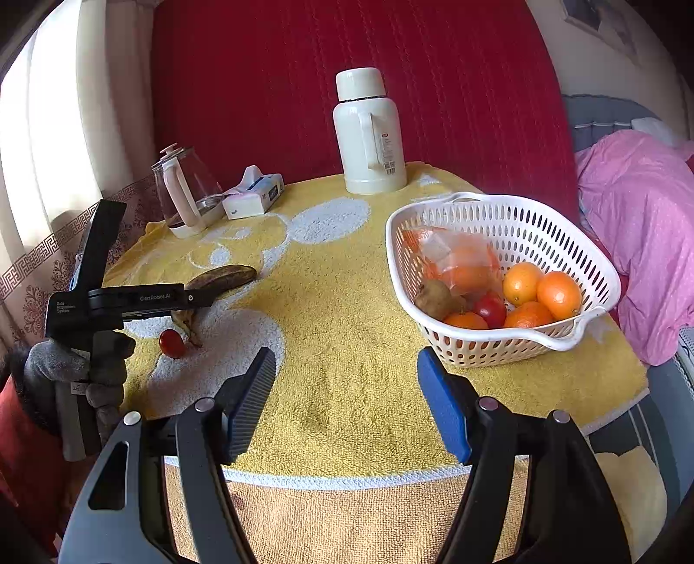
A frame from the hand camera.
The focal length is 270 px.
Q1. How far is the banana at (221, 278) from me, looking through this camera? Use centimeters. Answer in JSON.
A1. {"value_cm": 29.9}

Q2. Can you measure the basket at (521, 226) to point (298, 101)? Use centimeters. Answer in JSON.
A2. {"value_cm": 86.3}

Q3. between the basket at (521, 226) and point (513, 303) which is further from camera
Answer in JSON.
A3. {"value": "basket at (521, 226)"}

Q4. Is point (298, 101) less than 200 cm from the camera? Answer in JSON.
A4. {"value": true}

